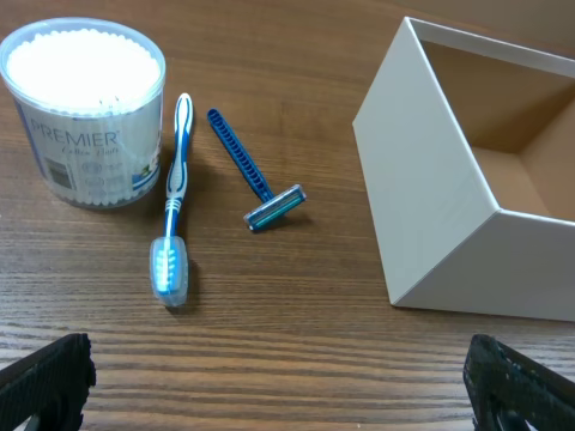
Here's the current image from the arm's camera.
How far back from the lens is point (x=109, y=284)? 0.216 m.
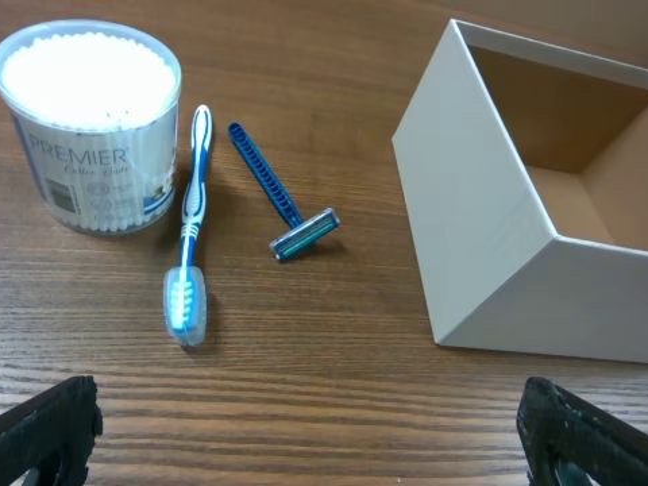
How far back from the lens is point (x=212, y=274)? 0.245 m.
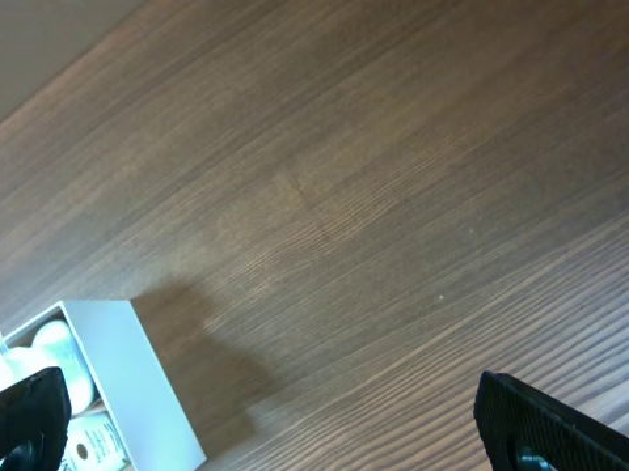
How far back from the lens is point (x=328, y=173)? 0.437 m.
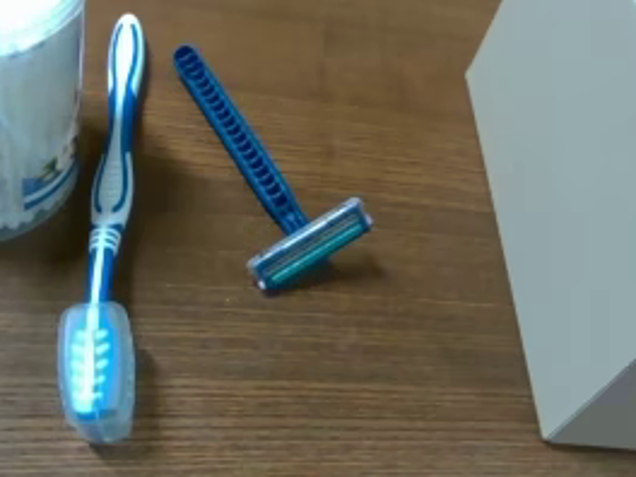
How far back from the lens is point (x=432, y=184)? 0.315 m.
